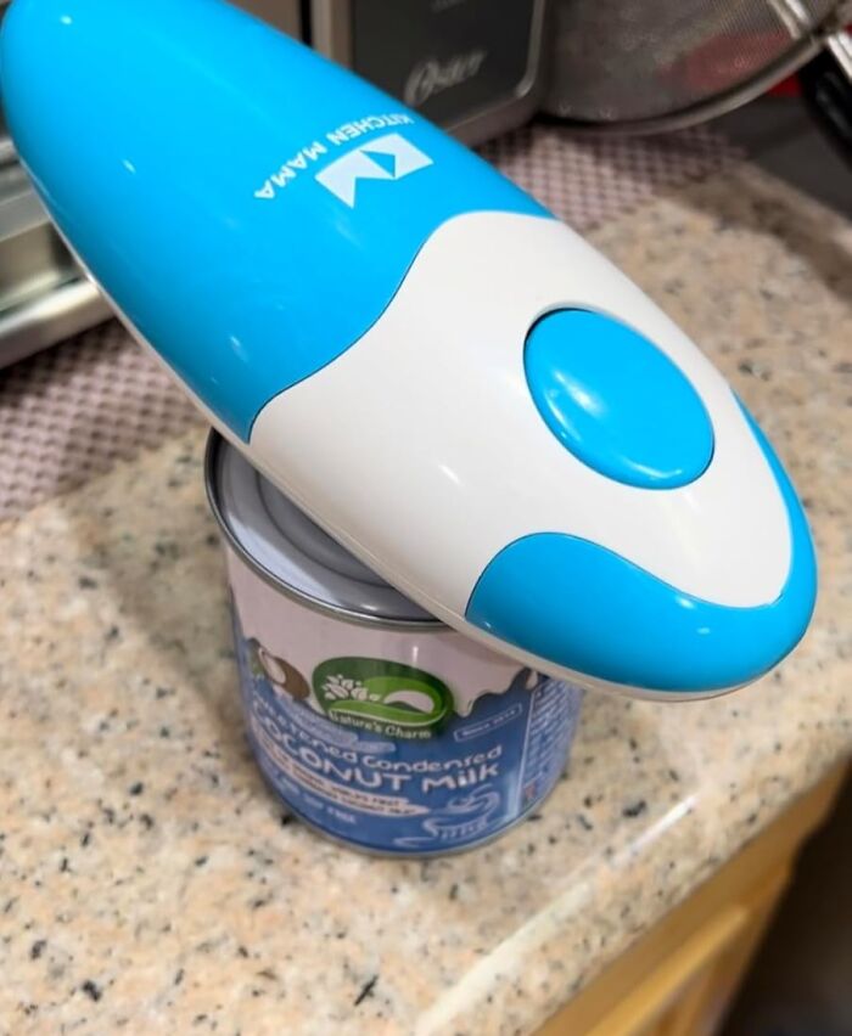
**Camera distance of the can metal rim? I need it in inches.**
about 13.7 inches

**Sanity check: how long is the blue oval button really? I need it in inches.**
about 1.5 inches

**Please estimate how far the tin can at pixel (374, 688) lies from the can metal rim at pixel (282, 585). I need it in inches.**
about 1.2 inches

